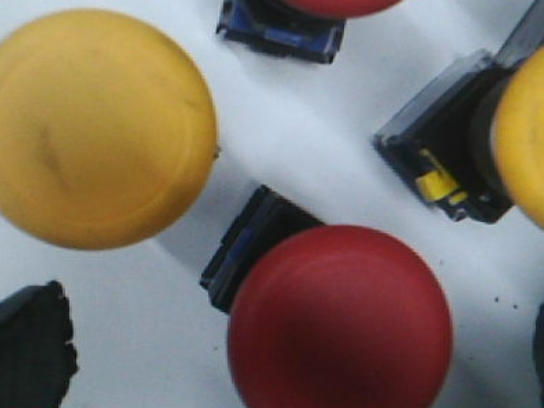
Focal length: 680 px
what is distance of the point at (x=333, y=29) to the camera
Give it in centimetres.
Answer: 15.9
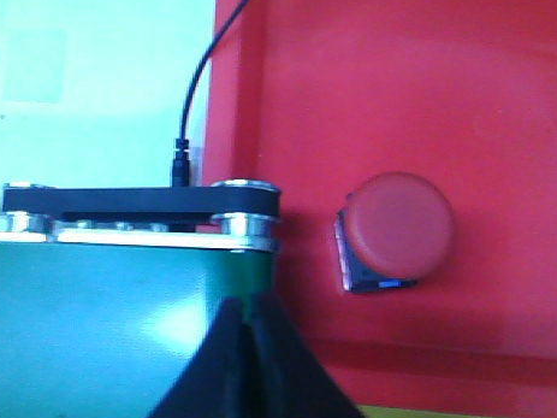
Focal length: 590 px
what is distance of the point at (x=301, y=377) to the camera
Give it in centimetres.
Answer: 8.4
